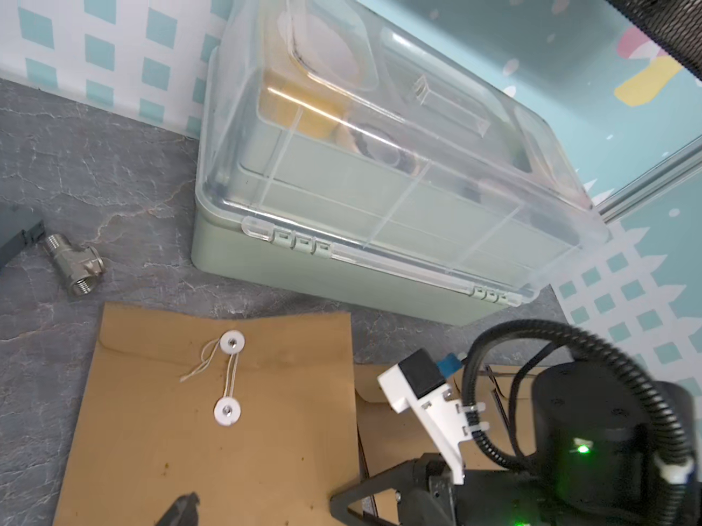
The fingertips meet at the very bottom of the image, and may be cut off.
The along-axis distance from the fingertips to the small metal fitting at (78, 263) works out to 0.238 meters.
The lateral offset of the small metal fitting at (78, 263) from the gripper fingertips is 0.194 meters left.
